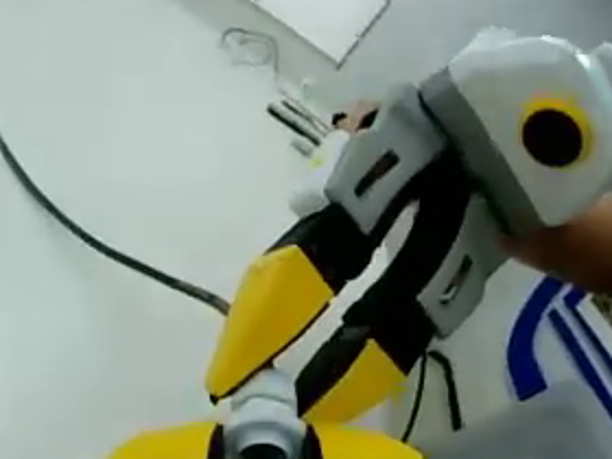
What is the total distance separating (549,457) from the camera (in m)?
0.266

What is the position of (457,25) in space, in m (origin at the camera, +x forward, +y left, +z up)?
(2.066, -0.776, 1.005)

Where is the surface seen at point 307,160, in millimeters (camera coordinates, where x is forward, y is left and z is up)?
(949, -3, 142)

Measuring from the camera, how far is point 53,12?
25.60 inches

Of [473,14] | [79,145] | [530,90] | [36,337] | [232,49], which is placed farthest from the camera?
[473,14]

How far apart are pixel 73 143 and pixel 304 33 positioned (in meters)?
2.041

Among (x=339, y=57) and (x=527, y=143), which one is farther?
(x=339, y=57)

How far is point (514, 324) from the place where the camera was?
7.249 feet

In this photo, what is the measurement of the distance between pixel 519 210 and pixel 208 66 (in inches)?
41.27

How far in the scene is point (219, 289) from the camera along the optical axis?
1.219 ft

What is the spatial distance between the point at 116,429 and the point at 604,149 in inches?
9.71

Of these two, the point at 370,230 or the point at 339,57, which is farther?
the point at 339,57

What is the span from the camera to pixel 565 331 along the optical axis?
1887 millimetres

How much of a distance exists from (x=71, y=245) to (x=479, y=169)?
0.843 ft

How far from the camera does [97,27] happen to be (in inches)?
29.12

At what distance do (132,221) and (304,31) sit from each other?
2091 millimetres

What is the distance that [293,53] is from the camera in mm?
2230

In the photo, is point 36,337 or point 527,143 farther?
point 36,337

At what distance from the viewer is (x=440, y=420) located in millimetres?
2181

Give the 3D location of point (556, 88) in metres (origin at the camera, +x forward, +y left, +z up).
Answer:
(0.135, -0.085, 0.046)

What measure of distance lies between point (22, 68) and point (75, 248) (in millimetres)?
286

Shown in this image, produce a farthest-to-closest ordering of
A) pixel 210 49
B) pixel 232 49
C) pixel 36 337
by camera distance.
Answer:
pixel 232 49, pixel 210 49, pixel 36 337

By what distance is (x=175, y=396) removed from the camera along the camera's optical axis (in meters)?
0.251
